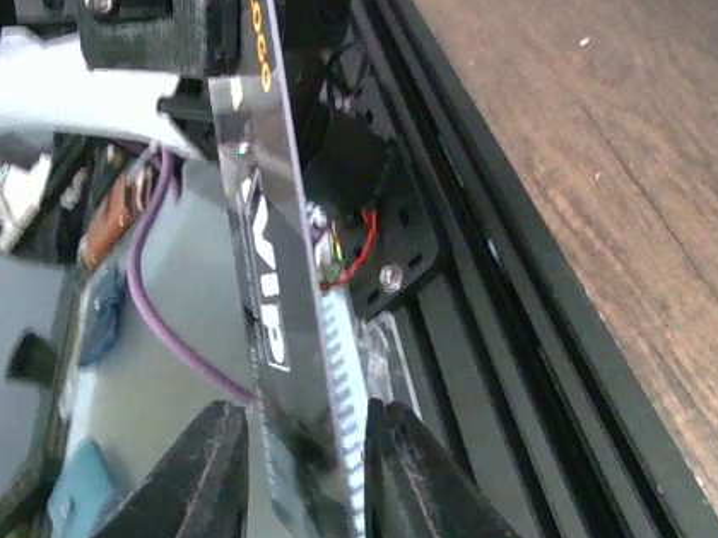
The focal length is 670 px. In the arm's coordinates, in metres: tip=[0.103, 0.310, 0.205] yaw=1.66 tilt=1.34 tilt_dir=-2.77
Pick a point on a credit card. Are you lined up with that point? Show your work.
Credit card: pixel (270, 228)
Where the gripper would land if lowered vertically: (313, 444)
Offset right in the image: about 0.010 m, after correcting for the viewing angle (in raw pixels, the point is left of the landing spot)
Offset up in the image: about 0.025 m
Image right, in the arm's axes = (cos(yaw), sin(yaw)) = (cos(1.66), sin(1.66)) = (-0.089, 0.996)
Image up, in the arm's axes = (-sin(yaw), cos(yaw)) = (-0.996, -0.089)
Move = offset right * image right + offset up * image up = 0.010 * (-0.089, 0.996) + 0.025 * (-0.996, -0.089) = (-0.026, 0.008) m
New position = tip + move = (0.103, 0.310) + (-0.026, 0.008) = (0.077, 0.318) m
Length of the move = sqrt((-0.026)^2 + 0.008^2) = 0.027 m
Lined up (within 0.02 m)? 0.027 >= 0.02, so no
